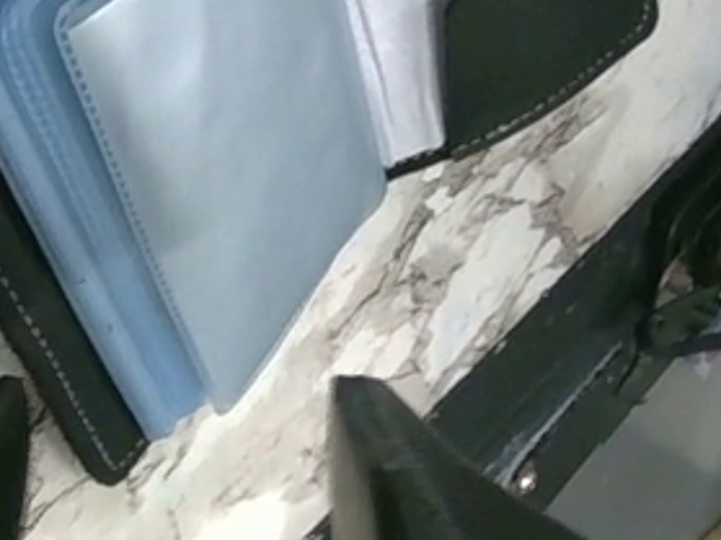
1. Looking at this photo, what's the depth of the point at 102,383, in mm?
179mm
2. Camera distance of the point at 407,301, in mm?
276mm
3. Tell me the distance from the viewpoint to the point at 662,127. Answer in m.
0.38m
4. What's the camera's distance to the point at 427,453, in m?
0.11m
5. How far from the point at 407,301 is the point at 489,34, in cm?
8cm
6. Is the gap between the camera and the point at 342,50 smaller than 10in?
yes
